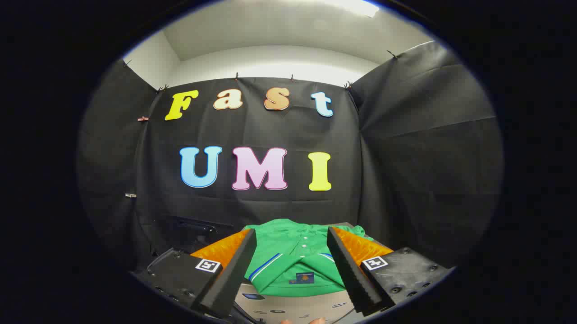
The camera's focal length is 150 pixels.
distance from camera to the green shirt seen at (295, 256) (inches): 9.0
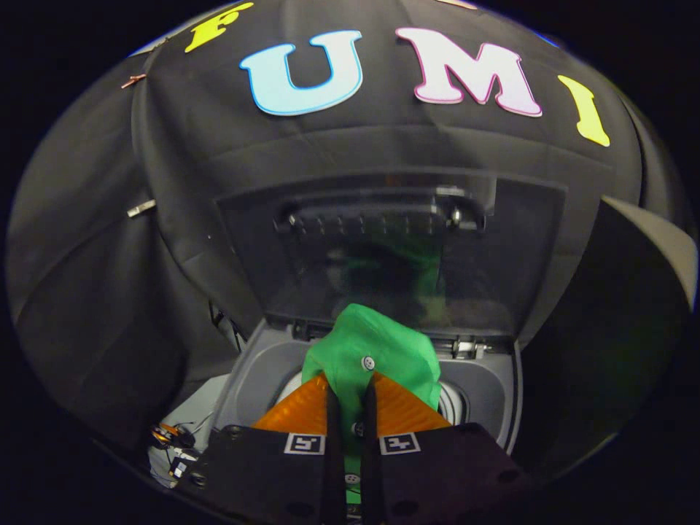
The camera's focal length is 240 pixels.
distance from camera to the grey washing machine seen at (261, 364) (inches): 11.8
